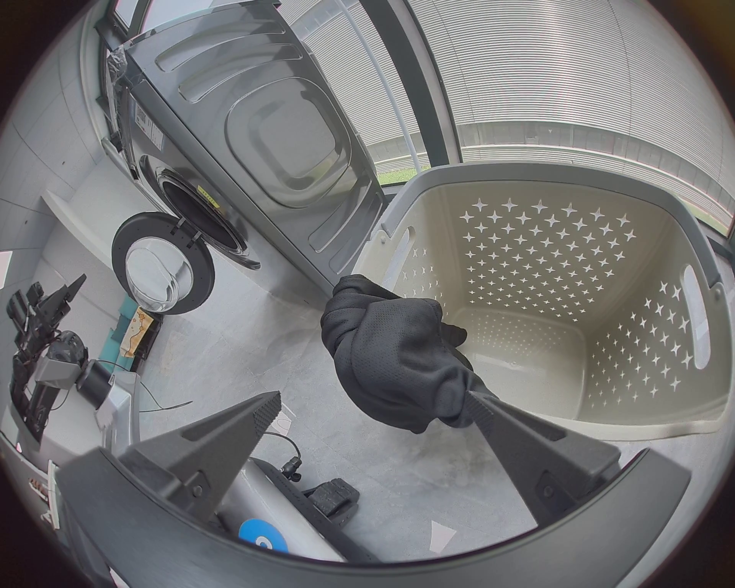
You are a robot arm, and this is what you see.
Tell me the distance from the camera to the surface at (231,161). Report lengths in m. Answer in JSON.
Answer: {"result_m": 0.243}
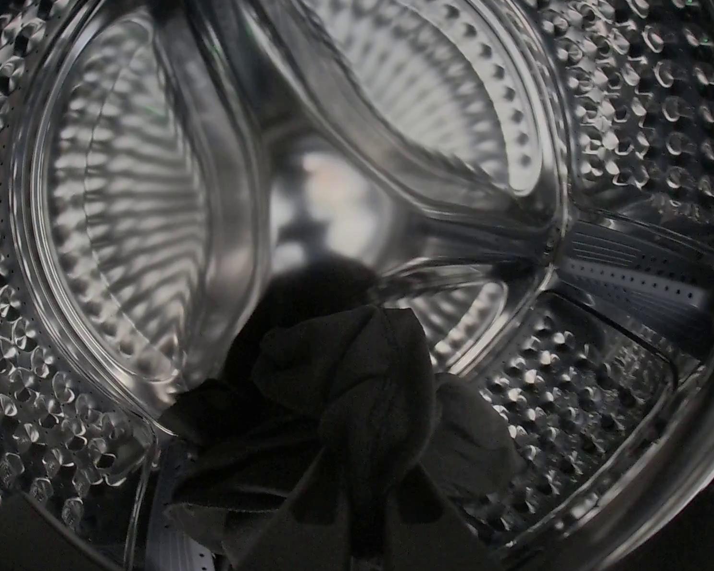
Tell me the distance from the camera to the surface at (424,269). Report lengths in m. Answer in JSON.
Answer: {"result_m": 0.185}
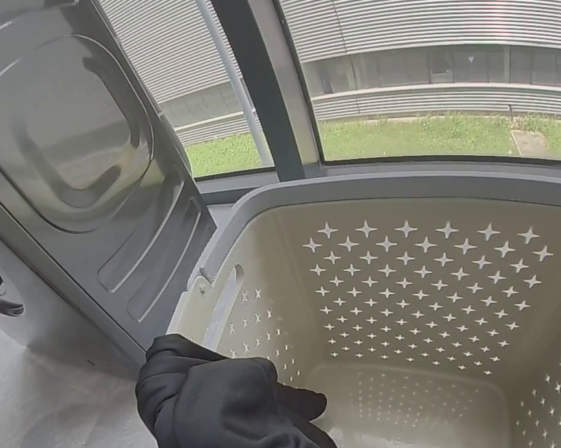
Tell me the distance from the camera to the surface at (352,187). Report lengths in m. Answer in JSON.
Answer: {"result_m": 0.333}
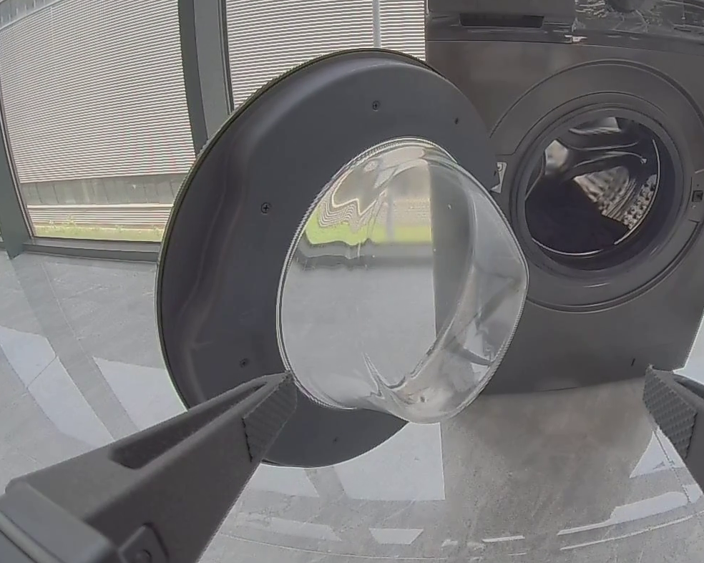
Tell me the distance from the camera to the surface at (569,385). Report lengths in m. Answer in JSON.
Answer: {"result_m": 0.729}
